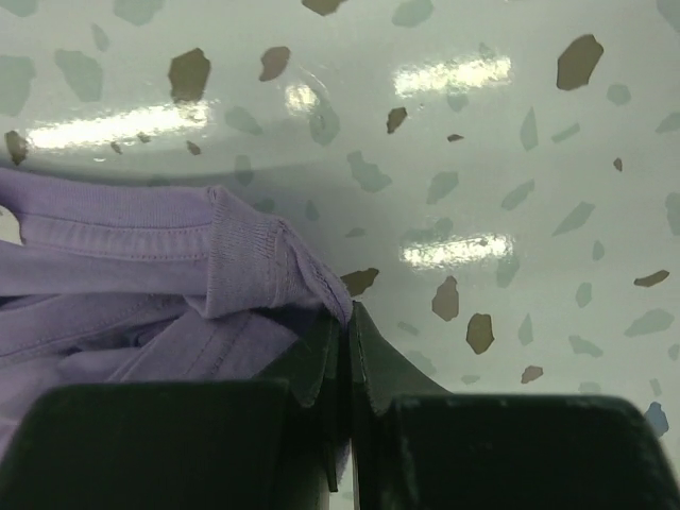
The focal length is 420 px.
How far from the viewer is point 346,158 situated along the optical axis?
0.161 metres

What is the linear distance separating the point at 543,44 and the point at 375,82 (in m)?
0.060

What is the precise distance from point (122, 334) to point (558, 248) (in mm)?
187

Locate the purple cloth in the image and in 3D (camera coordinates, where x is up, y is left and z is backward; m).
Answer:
[250,260], at (0.000, 0.034, -0.143)

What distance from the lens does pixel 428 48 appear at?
14.7 cm

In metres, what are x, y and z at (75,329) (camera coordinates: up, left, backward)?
(-0.029, 0.115, -0.175)

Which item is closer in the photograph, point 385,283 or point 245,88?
point 245,88

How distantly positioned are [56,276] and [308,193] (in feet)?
0.341

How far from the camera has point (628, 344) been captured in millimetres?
188

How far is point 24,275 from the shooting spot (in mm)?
163

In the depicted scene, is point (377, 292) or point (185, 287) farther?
point (377, 292)

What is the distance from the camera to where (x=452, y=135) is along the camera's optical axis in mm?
157

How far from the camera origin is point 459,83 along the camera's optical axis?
15.1 centimetres

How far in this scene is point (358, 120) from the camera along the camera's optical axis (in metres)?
0.156

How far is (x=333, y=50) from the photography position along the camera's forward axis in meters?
0.147

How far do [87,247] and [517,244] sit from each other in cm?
16.8

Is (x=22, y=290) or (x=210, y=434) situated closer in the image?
(x=210, y=434)

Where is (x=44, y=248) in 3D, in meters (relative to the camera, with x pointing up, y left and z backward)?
(0.005, 0.116, -0.157)
